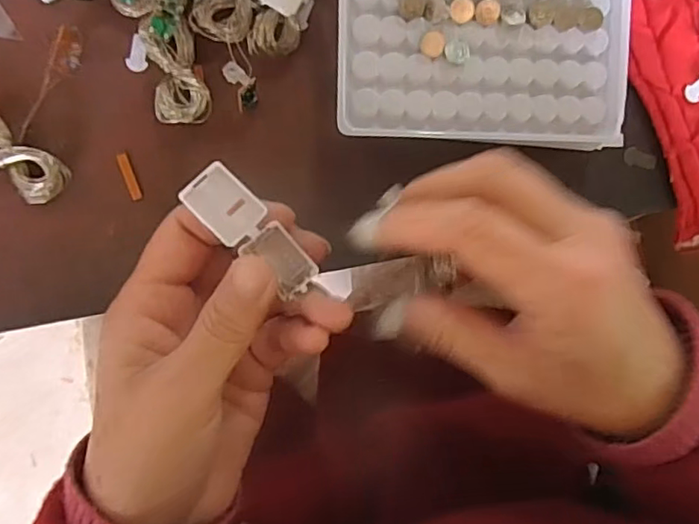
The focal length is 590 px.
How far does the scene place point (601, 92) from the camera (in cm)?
25.8

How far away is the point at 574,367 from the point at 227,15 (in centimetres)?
21.6

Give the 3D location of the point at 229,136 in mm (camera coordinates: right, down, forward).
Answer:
(-56, -61, 283)

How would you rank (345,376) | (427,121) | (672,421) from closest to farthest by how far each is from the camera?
(672,421) → (427,121) → (345,376)

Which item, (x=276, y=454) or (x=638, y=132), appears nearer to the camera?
(x=638, y=132)

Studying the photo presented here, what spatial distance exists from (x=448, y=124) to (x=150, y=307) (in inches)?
5.71

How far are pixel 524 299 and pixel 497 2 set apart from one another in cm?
13.8

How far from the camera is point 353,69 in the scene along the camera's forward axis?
253mm

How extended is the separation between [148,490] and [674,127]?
0.29m

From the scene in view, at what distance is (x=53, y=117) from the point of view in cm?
28.0

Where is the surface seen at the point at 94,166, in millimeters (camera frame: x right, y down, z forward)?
(-117, -46, 282)

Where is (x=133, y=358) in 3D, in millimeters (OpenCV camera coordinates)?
(-75, 33, 218)

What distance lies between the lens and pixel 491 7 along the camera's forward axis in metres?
0.25

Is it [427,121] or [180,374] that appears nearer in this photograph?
[180,374]

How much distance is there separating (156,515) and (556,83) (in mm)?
237

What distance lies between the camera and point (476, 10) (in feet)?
0.81

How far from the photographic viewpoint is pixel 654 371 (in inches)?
7.98

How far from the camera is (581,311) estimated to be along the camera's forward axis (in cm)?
19.4

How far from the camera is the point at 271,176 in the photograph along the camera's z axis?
0.956 feet

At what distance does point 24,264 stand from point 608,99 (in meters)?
0.28

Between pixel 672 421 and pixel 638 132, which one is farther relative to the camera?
pixel 638 132

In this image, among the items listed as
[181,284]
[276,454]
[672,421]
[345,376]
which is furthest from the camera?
[345,376]

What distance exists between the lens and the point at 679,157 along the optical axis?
28.7 cm
